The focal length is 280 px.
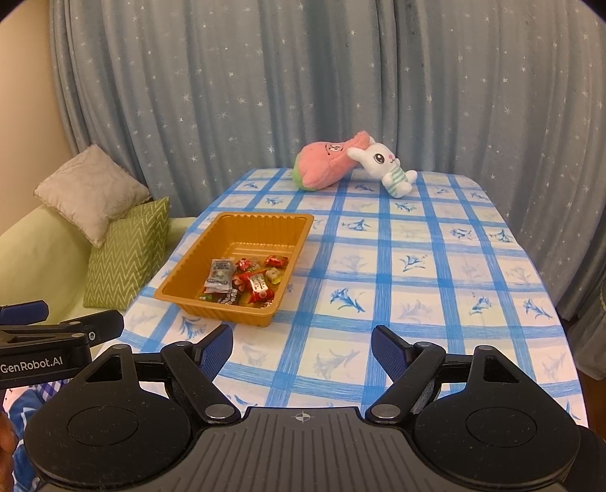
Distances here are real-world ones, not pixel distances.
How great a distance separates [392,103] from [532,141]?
571 millimetres

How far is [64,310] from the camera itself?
91.5 cm

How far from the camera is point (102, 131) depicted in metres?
1.044

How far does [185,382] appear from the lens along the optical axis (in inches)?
2.63

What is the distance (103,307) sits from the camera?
93.6 cm

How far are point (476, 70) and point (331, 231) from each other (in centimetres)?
76.8

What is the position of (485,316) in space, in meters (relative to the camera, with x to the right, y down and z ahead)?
(0.303, 0.091, 0.391)

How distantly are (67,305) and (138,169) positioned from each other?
0.745 m

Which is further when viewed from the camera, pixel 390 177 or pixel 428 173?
pixel 428 173

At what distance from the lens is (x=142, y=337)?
1.402ft

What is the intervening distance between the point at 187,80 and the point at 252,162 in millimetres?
439

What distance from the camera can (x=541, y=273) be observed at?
3.312ft

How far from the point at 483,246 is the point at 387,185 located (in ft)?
0.962

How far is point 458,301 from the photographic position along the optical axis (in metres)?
0.429

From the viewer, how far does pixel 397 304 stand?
444 mm

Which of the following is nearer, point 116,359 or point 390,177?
point 116,359

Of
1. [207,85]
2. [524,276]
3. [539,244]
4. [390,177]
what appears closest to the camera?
[524,276]

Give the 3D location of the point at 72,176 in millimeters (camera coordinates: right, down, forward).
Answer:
(-1006, -374, 893)

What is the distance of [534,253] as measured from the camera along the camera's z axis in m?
1.008

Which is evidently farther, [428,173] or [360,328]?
[428,173]

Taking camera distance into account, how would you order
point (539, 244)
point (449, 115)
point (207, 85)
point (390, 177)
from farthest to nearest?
point (539, 244) → point (207, 85) → point (449, 115) → point (390, 177)

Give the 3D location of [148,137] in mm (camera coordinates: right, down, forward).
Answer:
(-696, -562, 1058)

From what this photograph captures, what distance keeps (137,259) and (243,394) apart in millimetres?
817
